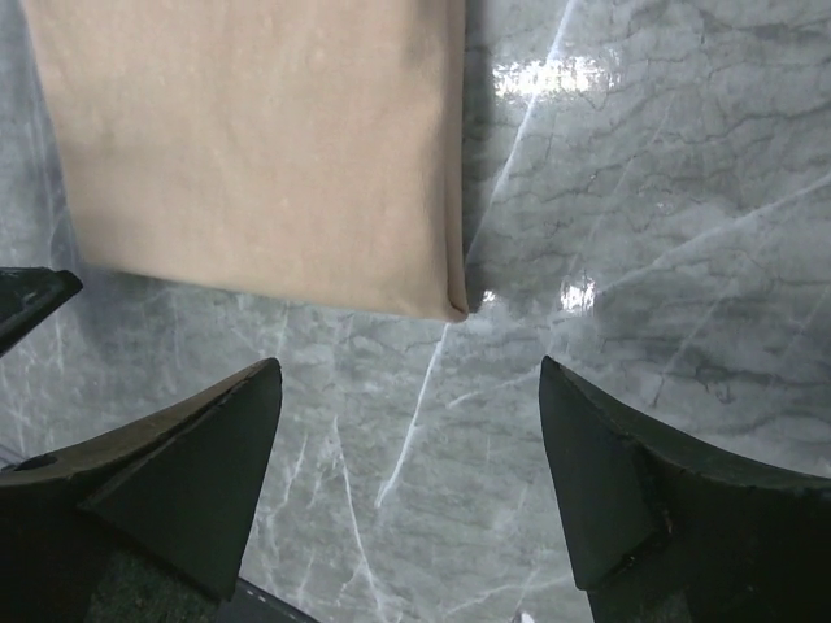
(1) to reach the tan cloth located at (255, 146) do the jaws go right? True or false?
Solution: false
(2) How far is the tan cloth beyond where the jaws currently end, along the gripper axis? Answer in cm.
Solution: 9.5 centimetres
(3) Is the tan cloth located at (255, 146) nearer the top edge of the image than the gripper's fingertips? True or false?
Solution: true
